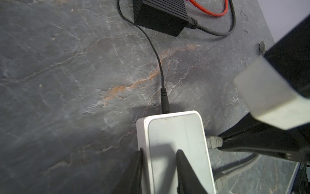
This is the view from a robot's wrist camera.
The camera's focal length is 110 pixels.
* **lateral gap from the gripper to the black adapter at pixel 161,16:** right: 0.3 inches
* **gripper-frame vertical shift to the black adapter at pixel 161,16:** up: 4.3 inches
* **fingers to the black adapter at pixel 161,16 forward along the gripper's axis:** 3.8 inches
